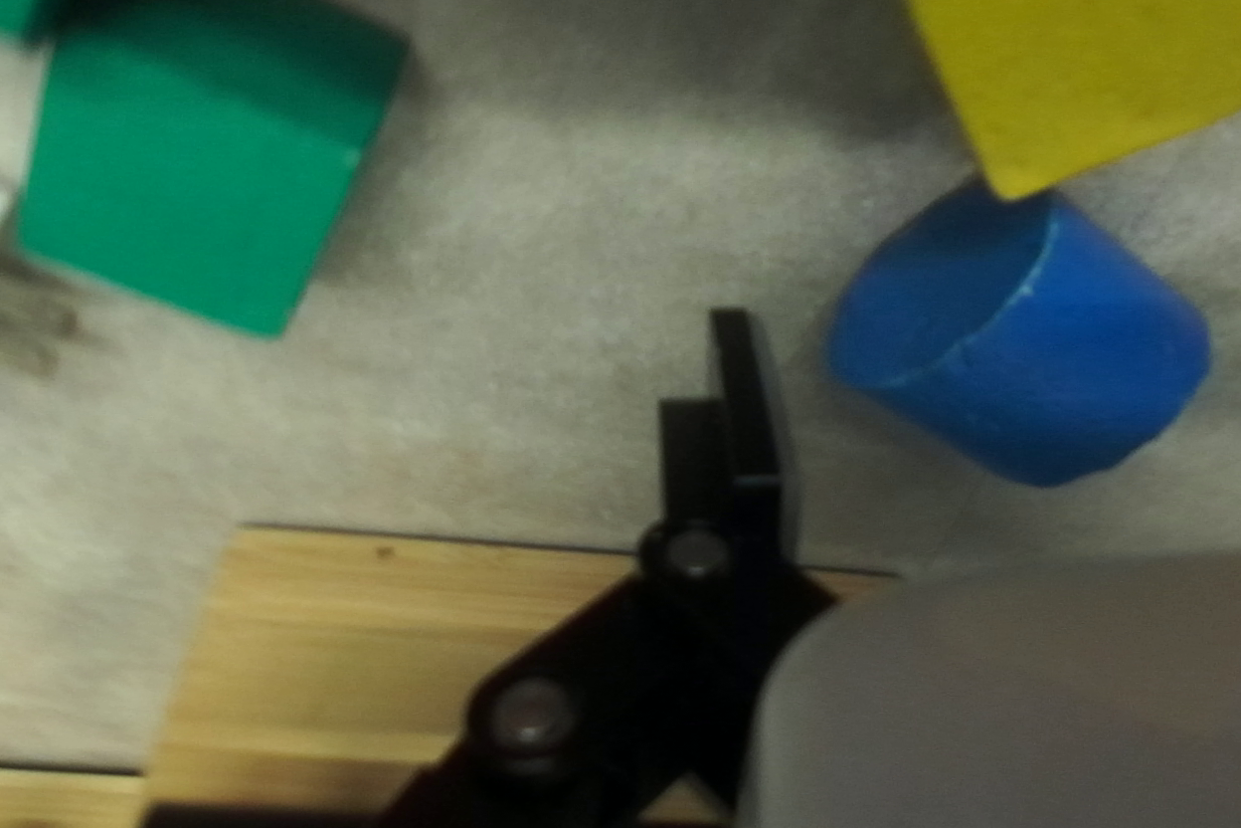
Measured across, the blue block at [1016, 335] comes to 5.0 cm.
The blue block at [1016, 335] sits 14.9 cm from the camera.
